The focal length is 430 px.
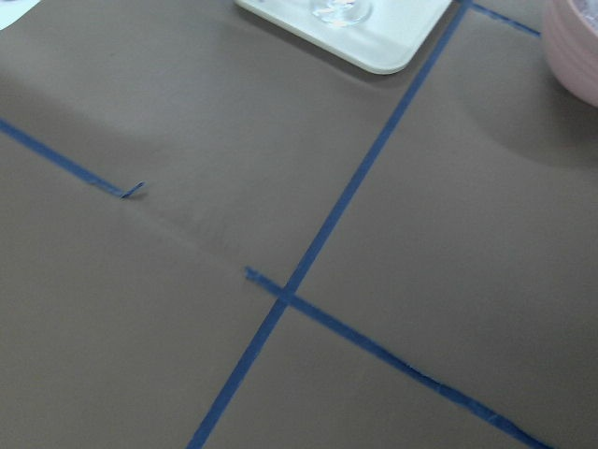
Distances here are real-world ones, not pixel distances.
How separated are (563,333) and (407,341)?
13.1 centimetres

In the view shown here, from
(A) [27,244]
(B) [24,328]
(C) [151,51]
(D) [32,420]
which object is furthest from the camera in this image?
(C) [151,51]

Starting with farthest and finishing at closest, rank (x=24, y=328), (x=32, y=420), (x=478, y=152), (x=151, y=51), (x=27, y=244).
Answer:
(x=151, y=51), (x=478, y=152), (x=27, y=244), (x=24, y=328), (x=32, y=420)

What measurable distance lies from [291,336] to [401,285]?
10.1cm

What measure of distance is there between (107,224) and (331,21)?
320 millimetres

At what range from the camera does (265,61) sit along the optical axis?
45.5cm

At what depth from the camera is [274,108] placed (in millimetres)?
431

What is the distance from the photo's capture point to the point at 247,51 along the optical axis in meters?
0.46

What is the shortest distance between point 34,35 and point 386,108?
375 mm

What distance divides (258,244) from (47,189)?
0.19 meters

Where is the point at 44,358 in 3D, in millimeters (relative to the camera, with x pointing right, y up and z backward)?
(-191, -99, -325)

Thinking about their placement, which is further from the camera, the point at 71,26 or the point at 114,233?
the point at 71,26

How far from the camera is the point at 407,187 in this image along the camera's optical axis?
1.321 ft

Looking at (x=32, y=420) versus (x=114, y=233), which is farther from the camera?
(x=114, y=233)

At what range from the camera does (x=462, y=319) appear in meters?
0.35

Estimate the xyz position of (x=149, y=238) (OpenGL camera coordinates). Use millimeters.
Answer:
(-127, -9, -368)

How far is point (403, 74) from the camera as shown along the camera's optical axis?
1.503ft

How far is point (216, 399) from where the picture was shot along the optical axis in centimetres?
32.0

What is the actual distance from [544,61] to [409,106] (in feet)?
0.56

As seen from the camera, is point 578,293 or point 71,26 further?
point 71,26

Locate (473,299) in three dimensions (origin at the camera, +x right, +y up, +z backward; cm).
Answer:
(14.5, -6.1, -36.2)

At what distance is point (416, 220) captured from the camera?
390 millimetres

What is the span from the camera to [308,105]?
0.43 meters
